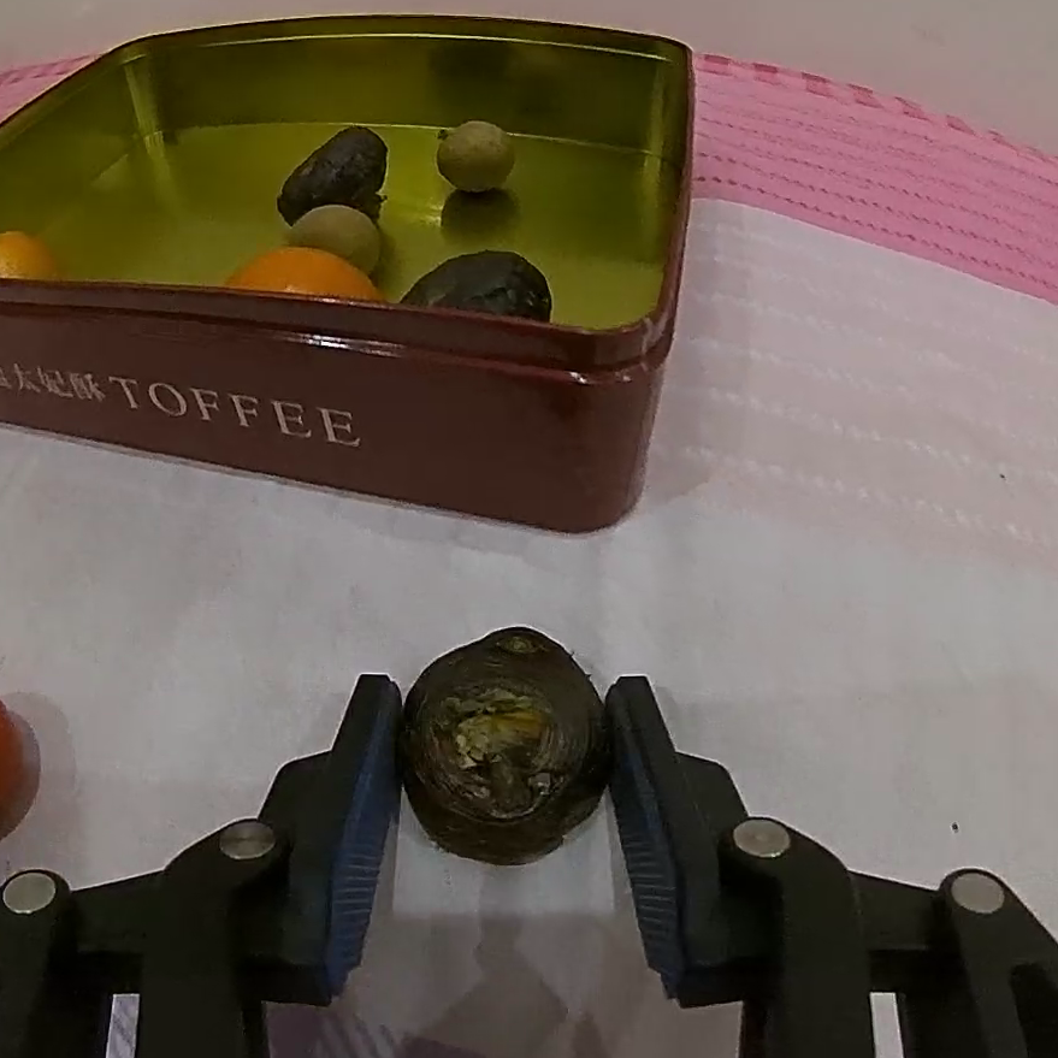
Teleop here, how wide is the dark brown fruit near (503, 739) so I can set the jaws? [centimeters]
Just about 3.1 cm.
